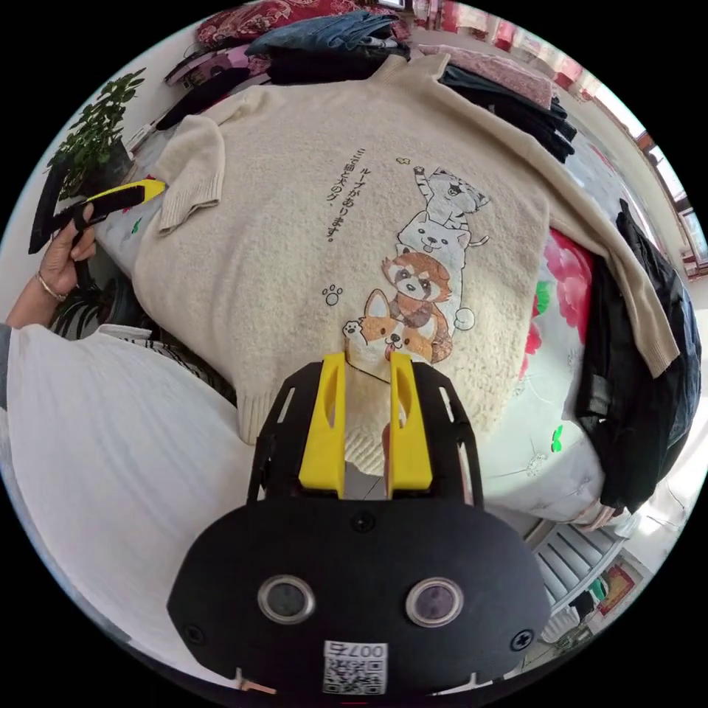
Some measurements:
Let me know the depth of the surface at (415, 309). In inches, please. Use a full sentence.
Looking through the camera, the surface at (415, 309) is about 6.9 inches away.
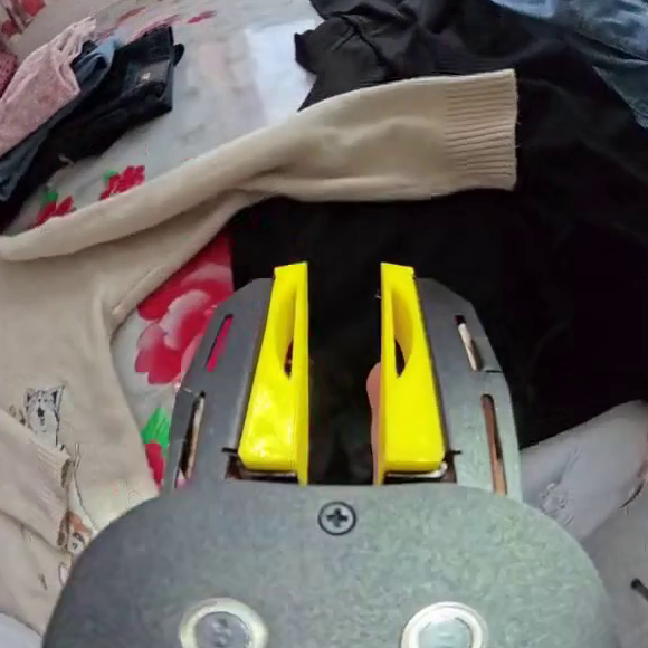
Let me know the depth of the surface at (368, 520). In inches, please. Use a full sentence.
Looking through the camera, the surface at (368, 520) is about 1.9 inches away.
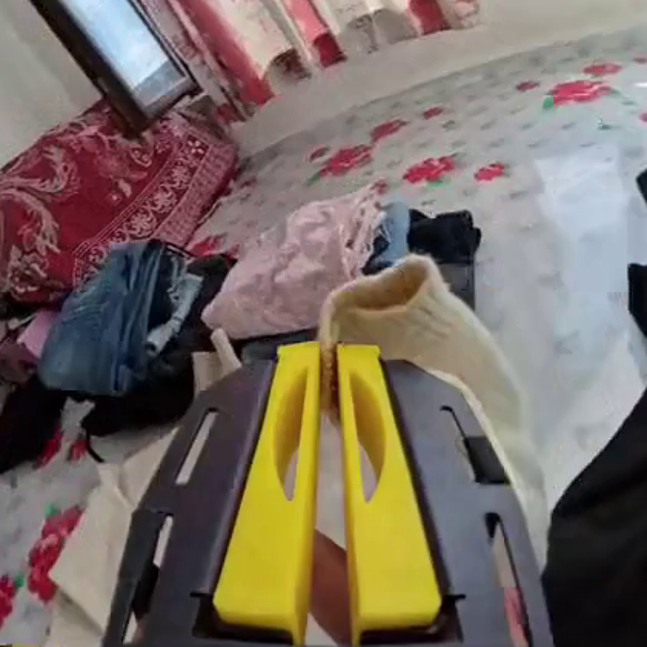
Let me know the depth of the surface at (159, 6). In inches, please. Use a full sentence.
Looking through the camera, the surface at (159, 6) is about 51.8 inches away.
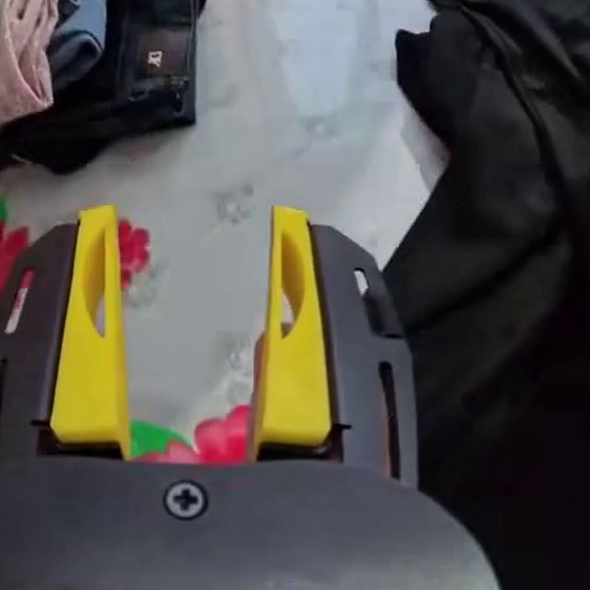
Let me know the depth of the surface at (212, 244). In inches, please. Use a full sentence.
Looking through the camera, the surface at (212, 244) is about 11.6 inches away.
